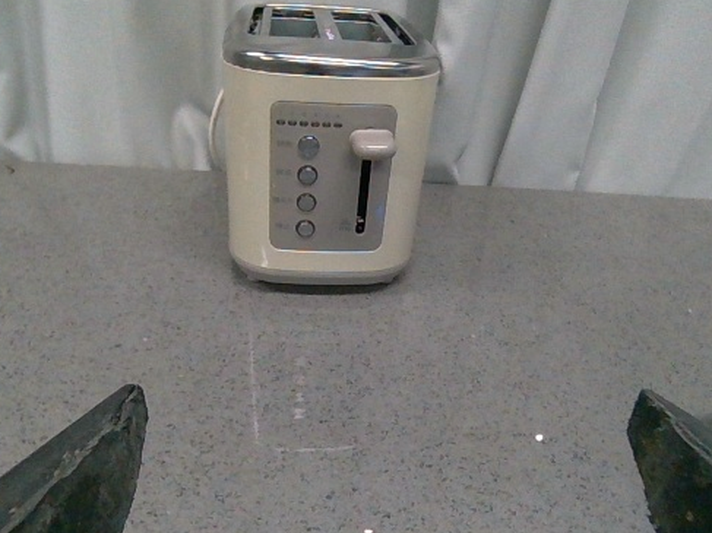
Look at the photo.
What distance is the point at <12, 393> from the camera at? It's about 35.6 cm away.
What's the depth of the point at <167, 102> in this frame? Approximately 66.8 cm.
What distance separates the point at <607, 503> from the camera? 32.6 cm or so.
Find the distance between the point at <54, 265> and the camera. 49.5 cm, roughly.
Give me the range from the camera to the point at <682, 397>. Around 41.3 cm.
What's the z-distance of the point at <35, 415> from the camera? It's 34.1 cm away.
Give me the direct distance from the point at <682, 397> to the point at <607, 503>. Around 13.0 cm.
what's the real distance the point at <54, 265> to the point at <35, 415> It comes to 19.1 cm.
